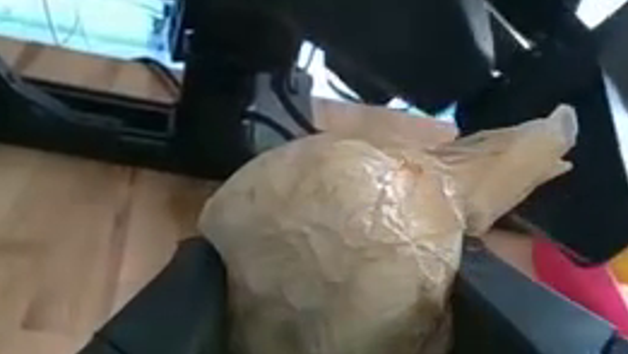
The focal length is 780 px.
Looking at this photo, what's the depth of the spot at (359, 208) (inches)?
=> about 4 inches
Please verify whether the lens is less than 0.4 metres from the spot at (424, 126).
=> no
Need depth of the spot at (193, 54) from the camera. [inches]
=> about 21 inches
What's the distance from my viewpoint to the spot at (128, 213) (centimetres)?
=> about 51 centimetres
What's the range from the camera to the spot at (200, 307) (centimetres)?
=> about 8 centimetres
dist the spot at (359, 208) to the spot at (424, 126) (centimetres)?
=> about 66 centimetres
